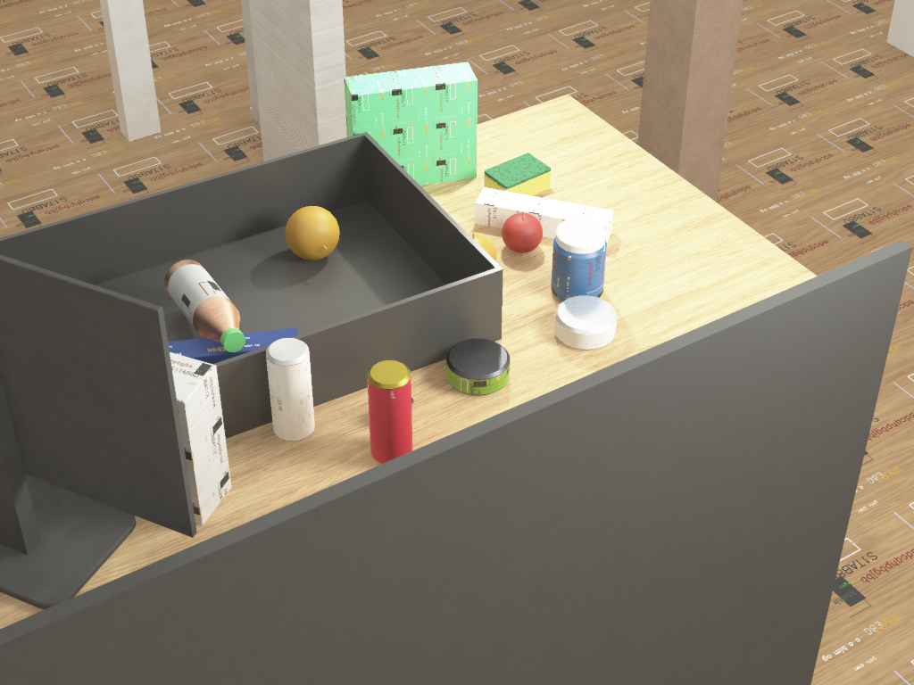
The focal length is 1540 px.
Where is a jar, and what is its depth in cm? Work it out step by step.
Position in the image: (578, 259)
Endpoints: (577, 295), (581, 218)
Span in the image = √((581 - 577)² + (295 - 218)²) = 77 px
True span ≈ 10.8 cm
Distance from the camera = focal length · true span / span in the image = 1540 · 10.8 / 77 = 216.0 cm
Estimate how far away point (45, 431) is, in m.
1.675
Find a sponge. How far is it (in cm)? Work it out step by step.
Position in the image: (519, 176)
Endpoints: (492, 167), (550, 177)
Span in the image = √((550 - 492)² + (177 - 167)²) = 59 px
True span ≈ 9.2 cm
Distance from the camera = focal length · true span / span in the image = 1540 · 9.2 / 59 = 240.1 cm
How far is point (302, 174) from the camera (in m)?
2.289
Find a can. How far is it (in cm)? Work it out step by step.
Position in the image: (290, 389)
Endpoints: (269, 391), (310, 388)
Span in the image = √((310 - 269)² + (391 - 388)²) = 41 px
True span ≈ 5.1 cm
Distance from the camera = focal length · true span / span in the image = 1540 · 5.1 / 41 = 191.6 cm
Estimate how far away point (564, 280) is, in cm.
215.4
